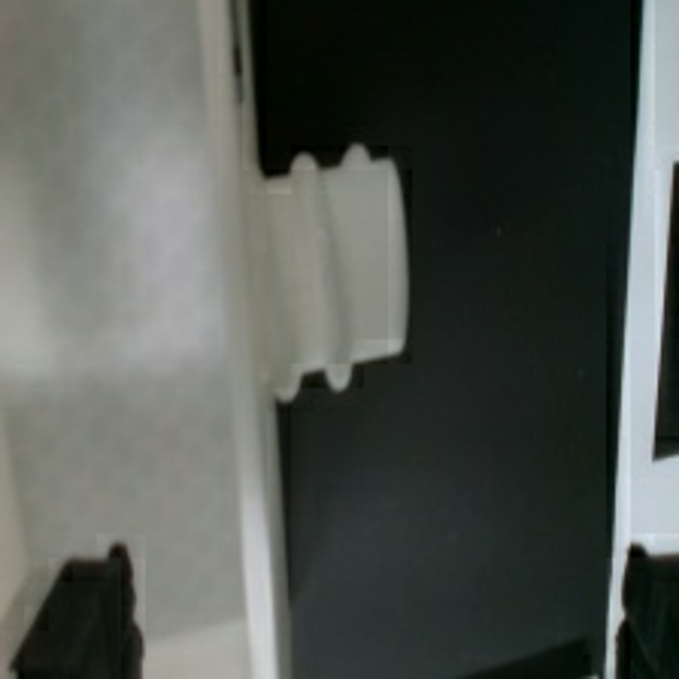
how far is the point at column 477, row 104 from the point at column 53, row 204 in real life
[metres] 0.097 m.
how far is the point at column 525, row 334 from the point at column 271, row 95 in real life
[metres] 0.074 m.
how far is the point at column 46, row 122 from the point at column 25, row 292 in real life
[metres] 0.022 m.
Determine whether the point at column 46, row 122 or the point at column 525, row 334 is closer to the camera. The point at column 46, row 122.
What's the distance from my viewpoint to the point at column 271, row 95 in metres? 0.109 m.
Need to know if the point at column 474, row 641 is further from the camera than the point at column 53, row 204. Yep.
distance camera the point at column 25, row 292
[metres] 0.107 m.
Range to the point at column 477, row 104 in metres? 0.115 m.
